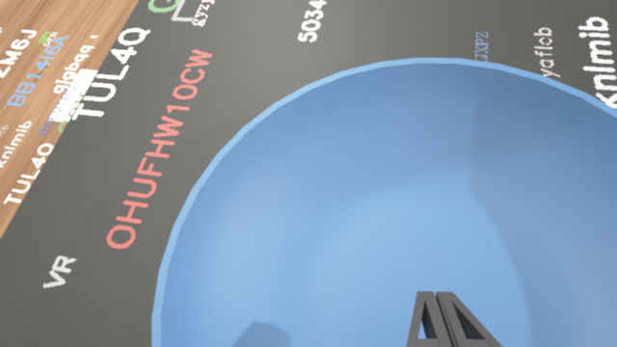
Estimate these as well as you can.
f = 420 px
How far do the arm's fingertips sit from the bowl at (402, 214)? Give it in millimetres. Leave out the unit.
56

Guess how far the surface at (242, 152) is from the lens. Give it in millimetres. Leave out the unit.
168

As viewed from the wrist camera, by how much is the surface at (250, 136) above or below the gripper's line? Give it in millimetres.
26 up

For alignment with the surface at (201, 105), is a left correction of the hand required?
yes

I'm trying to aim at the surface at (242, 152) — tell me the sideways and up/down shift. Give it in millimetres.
65 to the left; 21 up

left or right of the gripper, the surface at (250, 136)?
left

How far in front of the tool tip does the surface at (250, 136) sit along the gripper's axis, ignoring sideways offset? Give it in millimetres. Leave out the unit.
62

